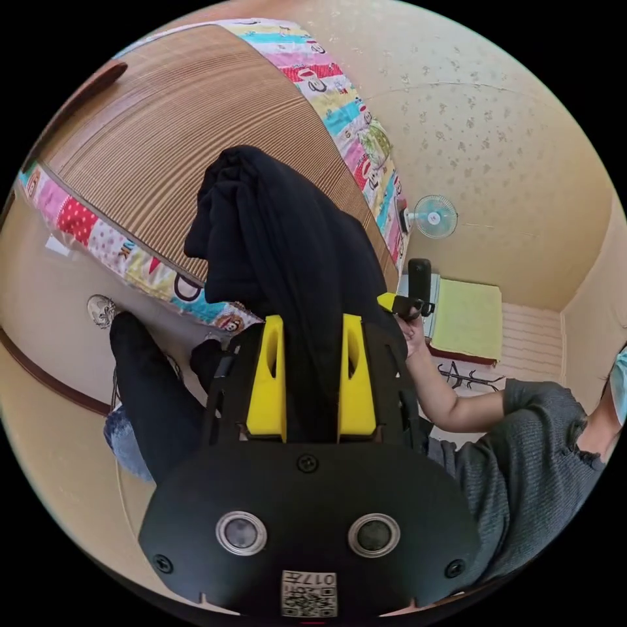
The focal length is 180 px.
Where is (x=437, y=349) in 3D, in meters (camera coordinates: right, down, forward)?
(1.351, 0.327, 1.783)

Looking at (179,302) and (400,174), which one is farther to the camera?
(400,174)

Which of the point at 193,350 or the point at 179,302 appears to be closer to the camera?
the point at 179,302

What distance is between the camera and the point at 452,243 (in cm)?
148.9

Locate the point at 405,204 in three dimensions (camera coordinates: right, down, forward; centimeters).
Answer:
(77.1, -101.2, 131.4)

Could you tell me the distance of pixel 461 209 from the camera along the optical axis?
112.6cm

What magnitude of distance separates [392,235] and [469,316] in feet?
4.782

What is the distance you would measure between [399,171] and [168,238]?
165.1cm

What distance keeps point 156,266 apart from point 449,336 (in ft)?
7.677

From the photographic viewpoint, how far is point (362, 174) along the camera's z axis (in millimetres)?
784

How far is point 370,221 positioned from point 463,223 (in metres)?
1.175

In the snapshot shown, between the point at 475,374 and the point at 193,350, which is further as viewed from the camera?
the point at 475,374

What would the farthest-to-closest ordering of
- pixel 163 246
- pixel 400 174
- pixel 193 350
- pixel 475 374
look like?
pixel 475 374 → pixel 400 174 → pixel 193 350 → pixel 163 246

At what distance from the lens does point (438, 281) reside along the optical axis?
1.925 m

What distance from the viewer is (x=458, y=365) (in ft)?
5.813

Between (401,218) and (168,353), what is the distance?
180.9 cm

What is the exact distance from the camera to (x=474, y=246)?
135.8cm

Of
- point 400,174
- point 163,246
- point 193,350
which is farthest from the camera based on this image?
point 400,174

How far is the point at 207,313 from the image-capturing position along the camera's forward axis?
1.172 ft

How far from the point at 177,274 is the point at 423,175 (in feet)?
5.625

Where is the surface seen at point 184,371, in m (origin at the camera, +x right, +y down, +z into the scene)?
(-0.724, 0.284, 0.825)

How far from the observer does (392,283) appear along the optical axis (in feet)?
3.876

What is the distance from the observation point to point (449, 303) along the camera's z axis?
185.3 centimetres
